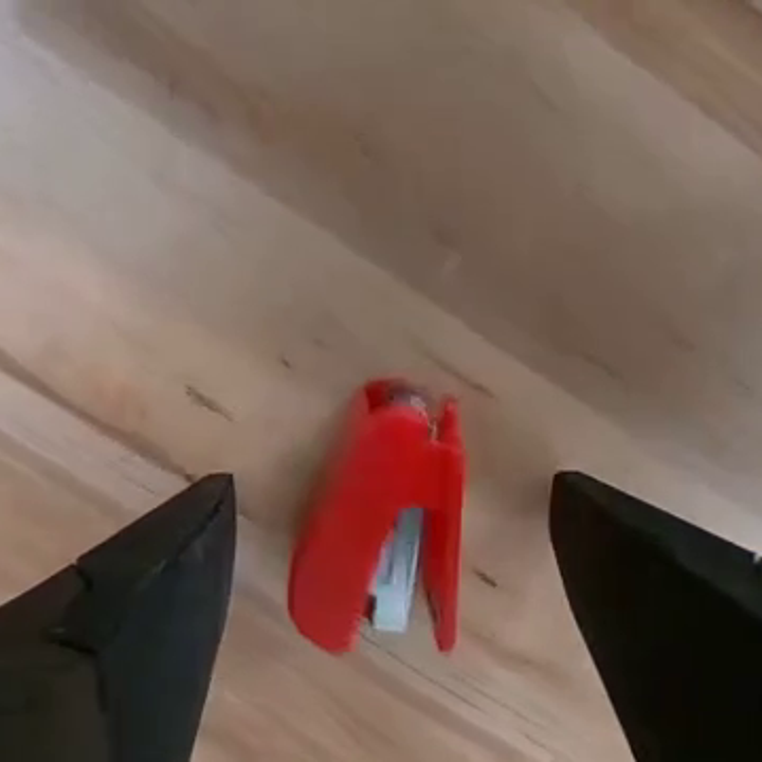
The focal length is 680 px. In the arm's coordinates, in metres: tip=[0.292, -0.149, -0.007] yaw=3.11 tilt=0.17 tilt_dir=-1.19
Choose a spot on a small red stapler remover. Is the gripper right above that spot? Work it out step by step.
Small red stapler remover: at (384, 519)
Spot straight below the gripper: (402, 497)
Error right in the picture ≈ -0.003 m
Error up in the picture ≈ 0.001 m
Picture right, in the arm's axes = (cos(yaw), sin(yaw)) = (cos(3.11), sin(3.11)) = (-1.000, 0.032)
Picture up, in the arm's axes = (-sin(yaw), cos(yaw)) = (-0.032, -1.000)
Move = error right * picture right + error up * picture up = -0.003 * (-1.000, 0.032) + 0.001 * (-0.032, -1.000) = (0.003, -0.001) m
Goal = tip + move = (0.292, -0.149) + (0.003, -0.001) = (0.295, -0.150) m
Distance to move = sqrt(0.003^2 + (-0.001)^2) = 0.003 m
Lined up (within 0.02 m)? 0.003 < 0.02, so yes
